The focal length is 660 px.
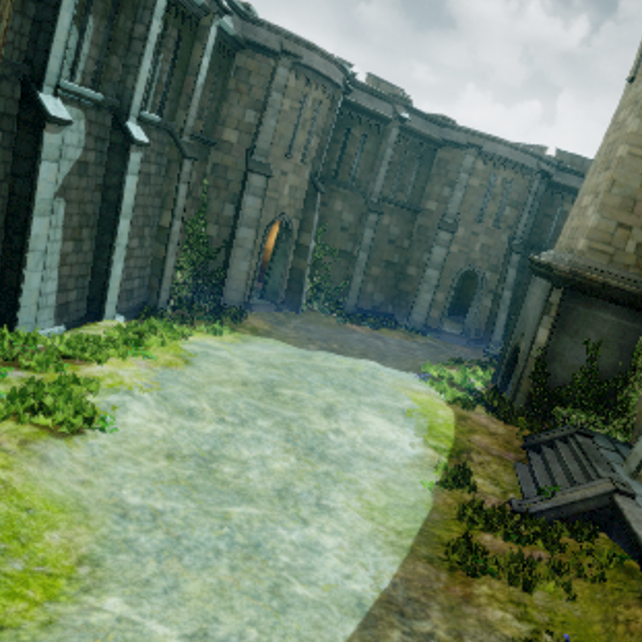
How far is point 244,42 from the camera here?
23657 millimetres

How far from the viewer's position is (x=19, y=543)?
8535 millimetres

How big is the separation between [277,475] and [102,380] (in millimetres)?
4115

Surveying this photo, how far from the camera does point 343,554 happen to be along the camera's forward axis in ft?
34.0

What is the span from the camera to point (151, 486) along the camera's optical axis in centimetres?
1086

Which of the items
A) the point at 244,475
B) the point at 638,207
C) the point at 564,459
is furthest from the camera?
the point at 638,207

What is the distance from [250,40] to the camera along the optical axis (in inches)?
931

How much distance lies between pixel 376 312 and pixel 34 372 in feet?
72.3

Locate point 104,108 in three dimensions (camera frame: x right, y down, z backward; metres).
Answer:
(-5.19, -5.19, -16.81)

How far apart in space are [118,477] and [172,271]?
40.2ft

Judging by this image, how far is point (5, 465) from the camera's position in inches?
389

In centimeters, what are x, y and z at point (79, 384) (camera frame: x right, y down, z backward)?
(-444, 120, -1299)

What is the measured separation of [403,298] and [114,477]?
980 inches

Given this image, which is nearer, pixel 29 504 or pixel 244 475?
pixel 29 504

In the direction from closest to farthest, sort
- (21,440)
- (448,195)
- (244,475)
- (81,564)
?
(81,564) < (21,440) < (244,475) < (448,195)

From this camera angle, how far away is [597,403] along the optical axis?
18881mm

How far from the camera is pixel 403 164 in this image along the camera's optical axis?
32.5 m

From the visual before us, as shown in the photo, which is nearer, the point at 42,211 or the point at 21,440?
the point at 21,440

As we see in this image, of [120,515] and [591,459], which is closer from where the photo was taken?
[120,515]

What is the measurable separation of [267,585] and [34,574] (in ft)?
9.27

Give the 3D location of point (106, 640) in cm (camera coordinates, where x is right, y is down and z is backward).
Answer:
(-225, 343, -743)

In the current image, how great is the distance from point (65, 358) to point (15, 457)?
4.42 m

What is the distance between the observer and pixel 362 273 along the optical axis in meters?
32.0
